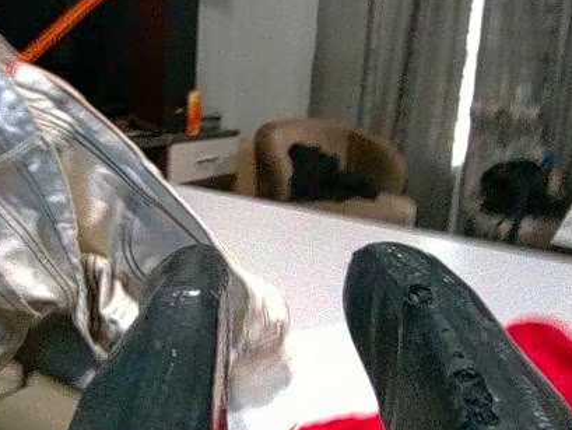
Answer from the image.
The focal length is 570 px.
Is point [555, 336] farther from the camera than point [44, 233], or is it the other way around?
a: point [555, 336]
b: point [44, 233]
a
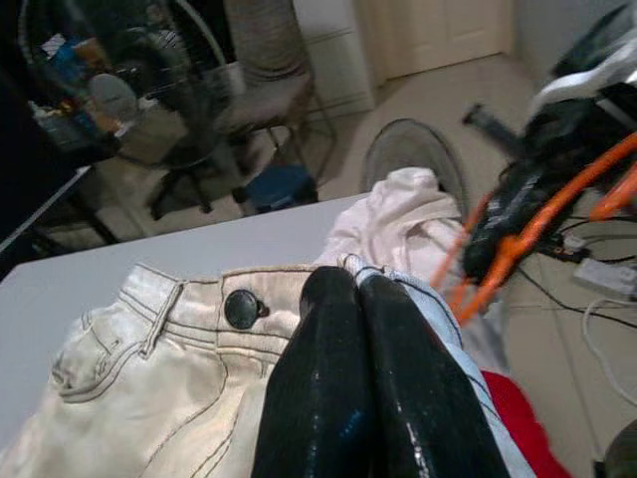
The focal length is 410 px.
Is point [411, 174] farther from the camera than point [377, 278], or is it the other way around?
a: point [411, 174]
b: point [377, 278]
a
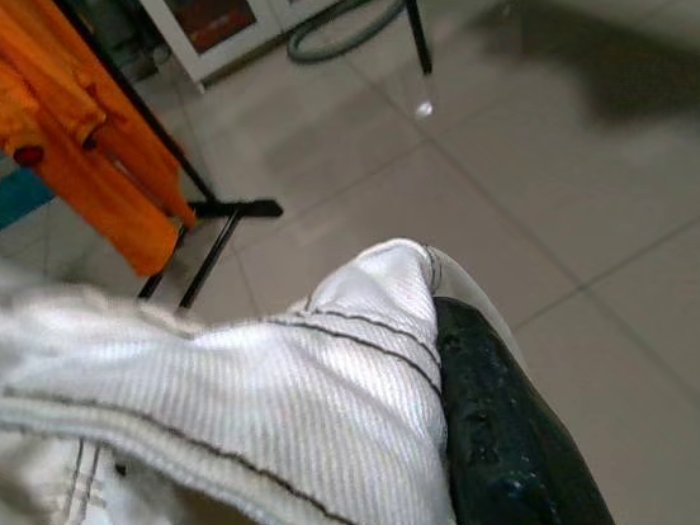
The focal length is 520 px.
Is point [121, 181] farther from the camera than point [22, 72], or is it the other way around?
a: point [22, 72]
b: point [121, 181]
b
